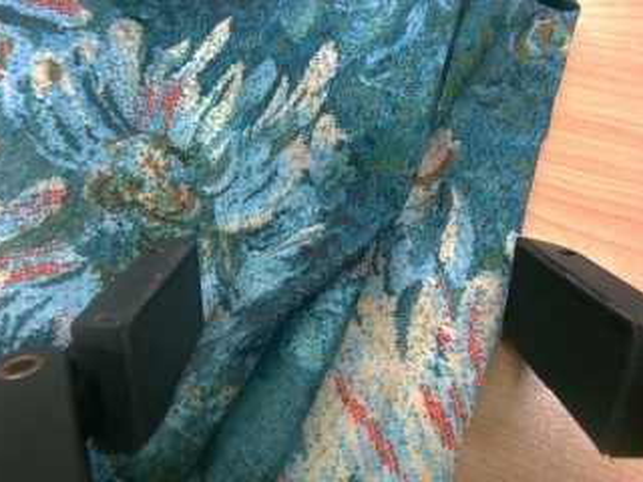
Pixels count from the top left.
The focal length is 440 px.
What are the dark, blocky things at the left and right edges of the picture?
Gripper fingers

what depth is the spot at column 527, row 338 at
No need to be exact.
around 9 centimeters

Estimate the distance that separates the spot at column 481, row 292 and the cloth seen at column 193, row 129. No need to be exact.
around 9 centimeters

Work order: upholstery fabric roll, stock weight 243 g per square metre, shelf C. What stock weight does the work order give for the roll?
243 g per square metre

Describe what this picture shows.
A folded piece of blue-green woven fabric with a floral pattern lies on a wood-grain surface, with dark gripper fingers on either side.

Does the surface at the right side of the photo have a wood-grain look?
Yes, it does.

